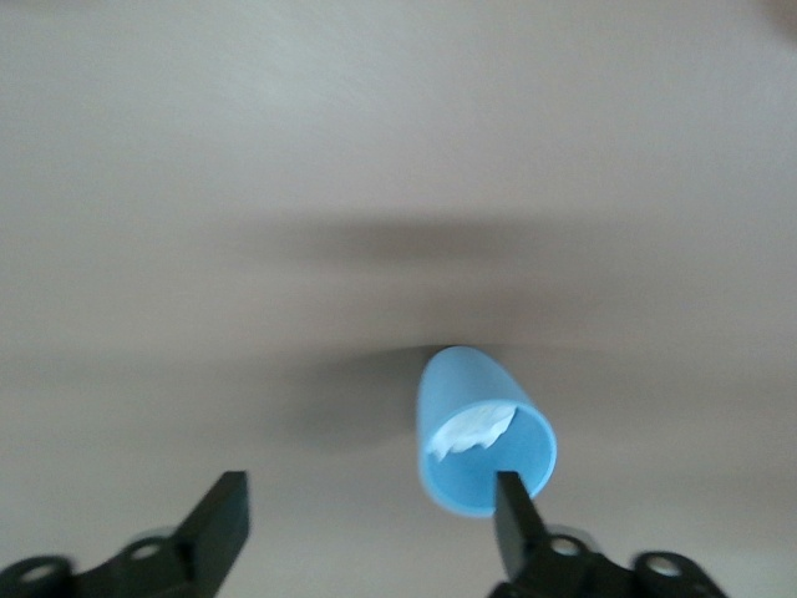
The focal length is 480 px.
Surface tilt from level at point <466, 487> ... 85 degrees
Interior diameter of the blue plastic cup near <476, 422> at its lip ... 70 millimeters
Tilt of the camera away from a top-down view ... 19 degrees
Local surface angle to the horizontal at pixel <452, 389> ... 83 degrees
